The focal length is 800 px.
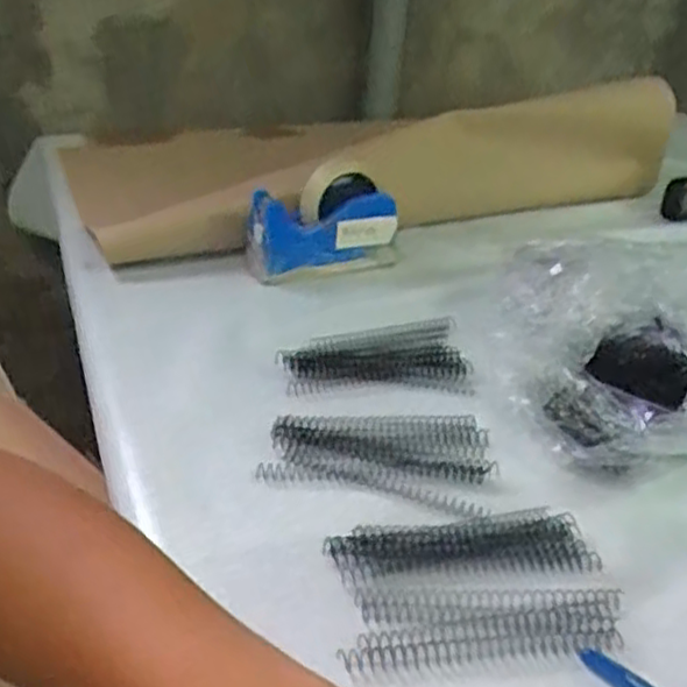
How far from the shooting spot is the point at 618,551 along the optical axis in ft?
1.72

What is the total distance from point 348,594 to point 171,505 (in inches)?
5.74

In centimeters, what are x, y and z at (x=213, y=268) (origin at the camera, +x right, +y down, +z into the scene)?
(-13.8, -8.0, 84.9)

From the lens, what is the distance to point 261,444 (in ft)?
1.95

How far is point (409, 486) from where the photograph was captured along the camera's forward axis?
573mm

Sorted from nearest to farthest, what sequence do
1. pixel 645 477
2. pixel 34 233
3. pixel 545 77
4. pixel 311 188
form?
1. pixel 645 477
2. pixel 311 188
3. pixel 34 233
4. pixel 545 77

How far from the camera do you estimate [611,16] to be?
1.58 metres

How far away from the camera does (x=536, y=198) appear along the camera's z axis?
1.03 m

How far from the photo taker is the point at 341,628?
455 mm

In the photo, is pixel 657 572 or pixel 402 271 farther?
pixel 402 271

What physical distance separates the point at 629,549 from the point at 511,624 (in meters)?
0.11

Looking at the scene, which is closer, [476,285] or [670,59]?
[476,285]

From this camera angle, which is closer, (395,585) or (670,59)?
(395,585)

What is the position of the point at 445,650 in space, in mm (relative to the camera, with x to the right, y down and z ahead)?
(57, 172, 448)

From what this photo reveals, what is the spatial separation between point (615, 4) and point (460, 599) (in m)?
1.42

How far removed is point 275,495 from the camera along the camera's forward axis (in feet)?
1.83

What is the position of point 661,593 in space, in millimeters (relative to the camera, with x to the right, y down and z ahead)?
(199, 156, 500)

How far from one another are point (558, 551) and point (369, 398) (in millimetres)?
211

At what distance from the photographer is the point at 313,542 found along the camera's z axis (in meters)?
0.52

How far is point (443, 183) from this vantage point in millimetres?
953

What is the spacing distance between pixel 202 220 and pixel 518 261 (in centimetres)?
34.1

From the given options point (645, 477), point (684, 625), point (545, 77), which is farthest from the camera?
point (545, 77)

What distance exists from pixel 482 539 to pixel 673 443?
5.85 inches
